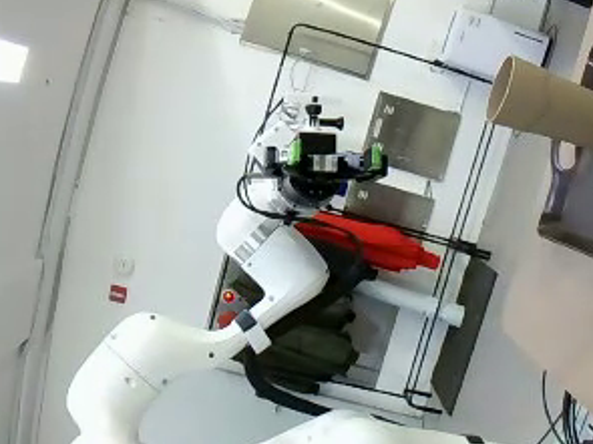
Prompt: Which has the lower depth value, the surface at (346, 326) or the surface at (527, 230)?
Response: surface at (527, 230)

Prompt: Along the viewing direction, how far away is the surface at (133, 81), in meters? Roughly is fine. Digits only.
Response: 4.2

Prompt: camera distance: the surface at (41, 99) less than the surface at (198, 256)? True or false?
Response: True

Prompt: Tell me the distance between the camera and the surface at (53, 326). Give it in meters. Roughly is fine. Digits only.
Response: 4.3

Prompt: does the camera sit more than 8 m from the surface at (459, 370)
True or false?
Response: False

